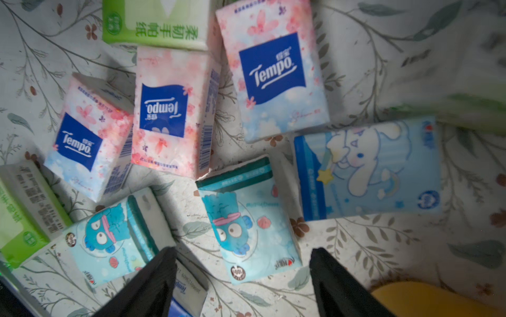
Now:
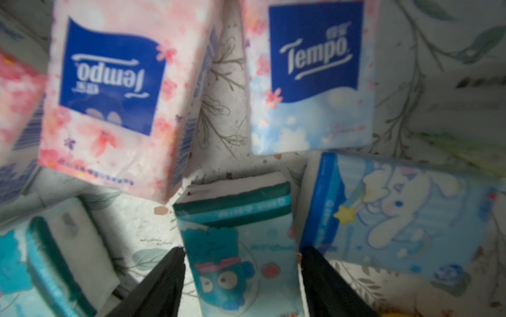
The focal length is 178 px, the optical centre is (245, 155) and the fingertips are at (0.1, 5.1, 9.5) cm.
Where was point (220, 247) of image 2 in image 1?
[226, 206]
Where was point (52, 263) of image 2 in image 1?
[139, 222]
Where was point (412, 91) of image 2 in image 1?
[377, 75]
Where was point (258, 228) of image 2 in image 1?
[249, 190]
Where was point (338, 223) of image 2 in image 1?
[322, 184]
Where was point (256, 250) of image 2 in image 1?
[250, 206]
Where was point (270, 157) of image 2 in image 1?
[266, 145]
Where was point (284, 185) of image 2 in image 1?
[263, 158]
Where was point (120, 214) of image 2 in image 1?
[173, 197]
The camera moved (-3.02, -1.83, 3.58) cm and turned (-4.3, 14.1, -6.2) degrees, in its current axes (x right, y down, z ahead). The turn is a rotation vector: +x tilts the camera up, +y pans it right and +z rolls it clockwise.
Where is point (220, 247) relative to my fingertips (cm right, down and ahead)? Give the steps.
Match in image 1: (226, 206)
Lens distortion: small
Corrected for the turn = (226, 206) rotated by (4.3, -14.1, 6.2) degrees = (175, 190)
Disparity in y = 190 - 247 = -57 px
Pixels from centre = 190 - 155 = 35 px
Depth = (focal length * move down - pixels from centre * move ahead) / disparity = (178 * (-1.83) - 35 * 3.58) / (-57) = (-325.74 - 125.3) / (-57) = -451.04 / (-57) = 7.9 cm
Right of the camera ~ -1.1 cm
Down from the camera ~ 3.8 cm
From the fingertips = (right, down, depth) - fingertips = (-1.1, 3.8, 7.9) - (0.1, 5.1, 9.5) = (-1.2, -1.3, -1.6) cm
Would the fingertips close on that exact spot? no
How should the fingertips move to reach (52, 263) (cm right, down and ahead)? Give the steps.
Match in image 1: (139, 222)
Lens distortion: small
Corrected for the turn = (139, 222) rotated by (4.3, -14.1, 6.2) degrees = (64, 203)
Disparity in y = 203 - 263 = -60 px
Pixels from centre = 203 - 155 = 48 px
Depth = (focal length * move down - pixels from centre * move ahead) / disparity = (178 * (-1.83) - 48 * 3.58) / (-60) = (-325.74 - 171.84) / (-60) = -497.58 / (-60) = 8.3 cm
Right of the camera ~ -9.0 cm
Down from the camera ~ 4.7 cm
From the fingertips = (right, down, depth) - fingertips = (-9.0, 4.7, 8.3) - (0.1, 5.1, 9.5) = (-9.1, -0.4, -1.2) cm
Would the fingertips close on that exact spot? no
